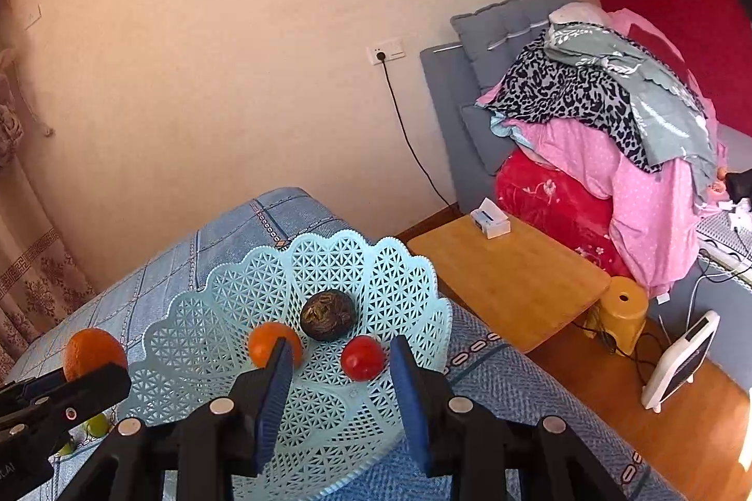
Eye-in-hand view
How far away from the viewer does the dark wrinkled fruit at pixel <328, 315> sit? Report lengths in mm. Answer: Approximately 218 mm.
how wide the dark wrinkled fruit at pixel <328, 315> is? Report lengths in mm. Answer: About 40 mm, judging by the image.
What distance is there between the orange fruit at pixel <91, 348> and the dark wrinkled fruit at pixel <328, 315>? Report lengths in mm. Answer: They're about 151 mm apart.
